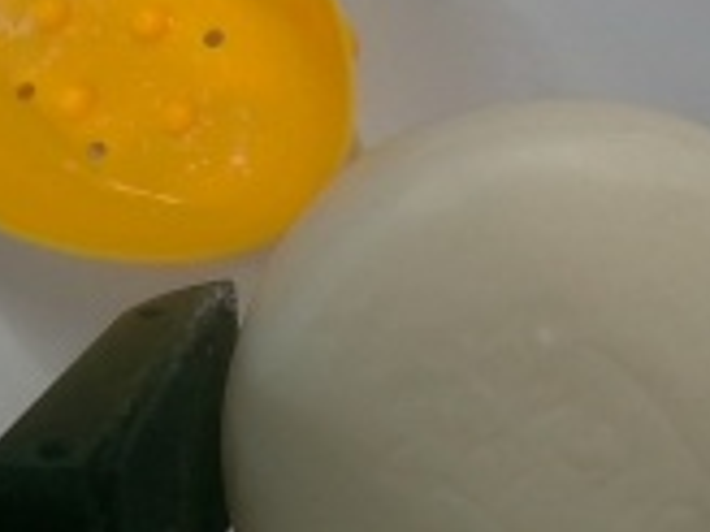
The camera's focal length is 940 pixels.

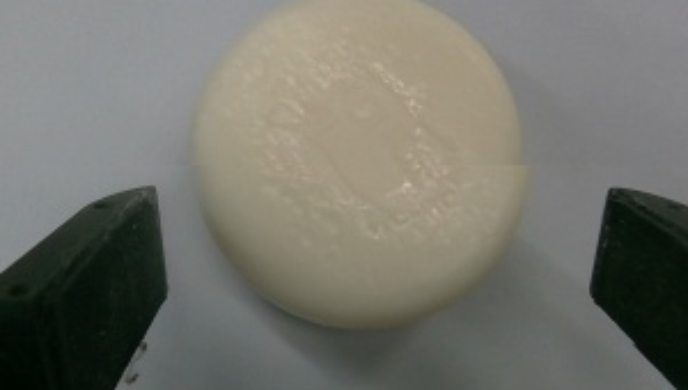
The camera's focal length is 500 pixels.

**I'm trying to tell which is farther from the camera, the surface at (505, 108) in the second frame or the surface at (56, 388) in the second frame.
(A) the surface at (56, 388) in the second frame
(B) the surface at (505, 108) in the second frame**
B

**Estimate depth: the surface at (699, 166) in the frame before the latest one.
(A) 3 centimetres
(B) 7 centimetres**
B

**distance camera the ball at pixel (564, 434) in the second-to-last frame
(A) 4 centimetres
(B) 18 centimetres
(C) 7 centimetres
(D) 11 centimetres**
C

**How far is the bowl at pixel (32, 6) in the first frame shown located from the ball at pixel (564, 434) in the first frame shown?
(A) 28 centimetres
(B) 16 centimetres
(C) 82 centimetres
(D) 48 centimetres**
B

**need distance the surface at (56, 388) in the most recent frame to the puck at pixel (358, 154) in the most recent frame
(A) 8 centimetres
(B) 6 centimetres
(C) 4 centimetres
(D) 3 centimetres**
B

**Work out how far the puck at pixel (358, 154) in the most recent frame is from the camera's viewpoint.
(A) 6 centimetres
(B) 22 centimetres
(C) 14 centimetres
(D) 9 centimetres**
D

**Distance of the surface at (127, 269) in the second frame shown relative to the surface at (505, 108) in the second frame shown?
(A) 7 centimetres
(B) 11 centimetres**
A

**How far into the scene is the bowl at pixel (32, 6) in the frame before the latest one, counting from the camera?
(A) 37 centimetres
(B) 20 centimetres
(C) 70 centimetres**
B

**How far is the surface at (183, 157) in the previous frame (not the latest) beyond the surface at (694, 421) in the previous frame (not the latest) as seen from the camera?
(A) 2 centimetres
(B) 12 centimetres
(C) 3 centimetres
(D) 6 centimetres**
B

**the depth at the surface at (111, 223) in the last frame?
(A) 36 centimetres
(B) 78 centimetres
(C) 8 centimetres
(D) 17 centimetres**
C

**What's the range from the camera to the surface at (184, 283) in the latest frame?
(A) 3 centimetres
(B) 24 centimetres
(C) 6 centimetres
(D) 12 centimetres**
D

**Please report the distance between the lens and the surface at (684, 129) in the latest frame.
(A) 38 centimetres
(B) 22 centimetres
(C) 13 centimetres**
C

